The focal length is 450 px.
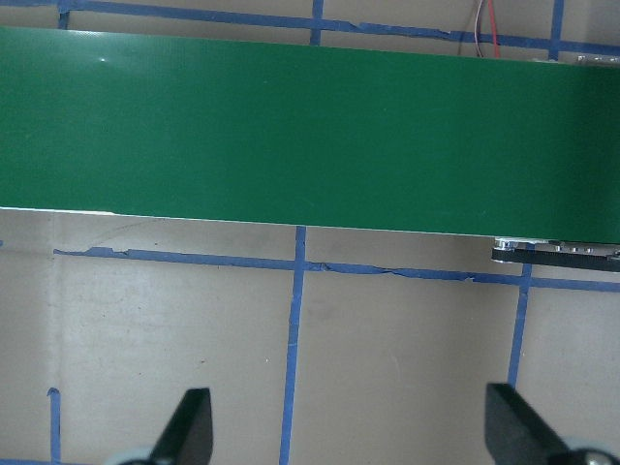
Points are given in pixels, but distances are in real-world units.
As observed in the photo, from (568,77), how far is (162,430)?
0.524 m

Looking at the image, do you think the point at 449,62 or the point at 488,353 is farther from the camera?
the point at 488,353

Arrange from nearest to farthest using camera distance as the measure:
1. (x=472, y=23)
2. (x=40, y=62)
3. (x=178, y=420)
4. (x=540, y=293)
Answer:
(x=178, y=420)
(x=40, y=62)
(x=472, y=23)
(x=540, y=293)

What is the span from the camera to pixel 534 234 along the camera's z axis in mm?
395

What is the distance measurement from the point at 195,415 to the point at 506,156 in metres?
0.349

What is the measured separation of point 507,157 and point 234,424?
0.384 m

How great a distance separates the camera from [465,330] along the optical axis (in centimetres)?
48.0

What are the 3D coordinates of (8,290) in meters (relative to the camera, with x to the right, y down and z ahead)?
(-0.314, 0.059, 0.463)

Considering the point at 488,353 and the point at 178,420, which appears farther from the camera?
the point at 488,353

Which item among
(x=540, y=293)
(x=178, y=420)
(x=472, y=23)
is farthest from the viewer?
(x=540, y=293)

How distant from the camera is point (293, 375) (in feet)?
1.581

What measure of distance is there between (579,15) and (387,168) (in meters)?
0.261

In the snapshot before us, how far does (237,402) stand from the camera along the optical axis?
0.485 meters

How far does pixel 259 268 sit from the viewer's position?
0.467m

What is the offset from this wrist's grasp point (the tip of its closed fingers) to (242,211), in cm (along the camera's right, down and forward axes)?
(-7.1, -7.6, 22.6)

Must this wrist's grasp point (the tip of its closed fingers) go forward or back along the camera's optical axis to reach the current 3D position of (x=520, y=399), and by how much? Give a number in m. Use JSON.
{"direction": "back", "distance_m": 0.028}

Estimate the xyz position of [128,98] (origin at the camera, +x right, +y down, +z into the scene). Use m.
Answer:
(-0.153, -0.112, 0.376)

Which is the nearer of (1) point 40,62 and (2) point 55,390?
(1) point 40,62

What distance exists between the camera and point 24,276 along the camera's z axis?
0.462 meters

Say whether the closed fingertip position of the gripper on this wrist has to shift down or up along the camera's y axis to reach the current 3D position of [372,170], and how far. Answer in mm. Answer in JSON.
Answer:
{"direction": "up", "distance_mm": 110}

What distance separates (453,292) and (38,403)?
45.8cm

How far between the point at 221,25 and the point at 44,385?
415 mm

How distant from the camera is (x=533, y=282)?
0.475 metres

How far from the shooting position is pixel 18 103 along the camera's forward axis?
0.374 meters

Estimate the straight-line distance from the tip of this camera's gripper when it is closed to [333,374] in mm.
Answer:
336

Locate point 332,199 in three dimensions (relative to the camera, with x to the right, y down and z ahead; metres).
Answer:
(0.018, -0.029, 0.387)

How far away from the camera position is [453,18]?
0.441 metres
